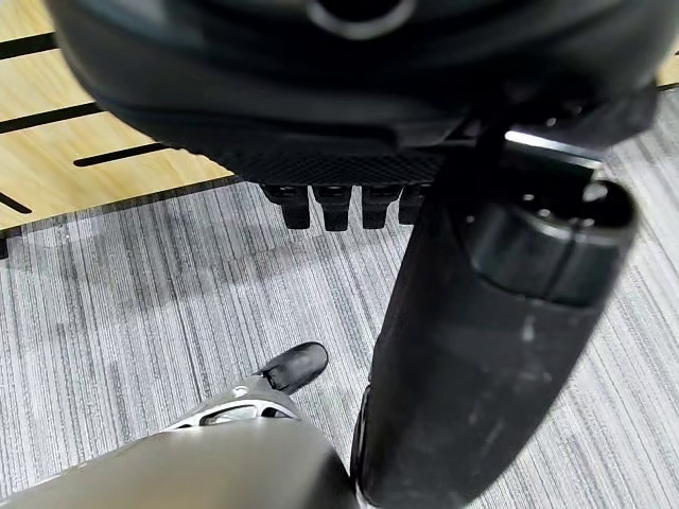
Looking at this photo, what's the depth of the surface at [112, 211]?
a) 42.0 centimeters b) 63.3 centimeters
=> b)
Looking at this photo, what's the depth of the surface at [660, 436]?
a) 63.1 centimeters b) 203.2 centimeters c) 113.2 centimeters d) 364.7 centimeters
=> a)
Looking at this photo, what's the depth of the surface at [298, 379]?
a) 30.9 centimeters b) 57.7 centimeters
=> b)
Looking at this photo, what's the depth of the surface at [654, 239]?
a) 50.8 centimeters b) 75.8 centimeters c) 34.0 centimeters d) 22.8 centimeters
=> b)
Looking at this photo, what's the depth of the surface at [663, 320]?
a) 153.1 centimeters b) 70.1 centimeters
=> b)
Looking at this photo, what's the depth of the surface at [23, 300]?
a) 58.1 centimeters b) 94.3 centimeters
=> a)
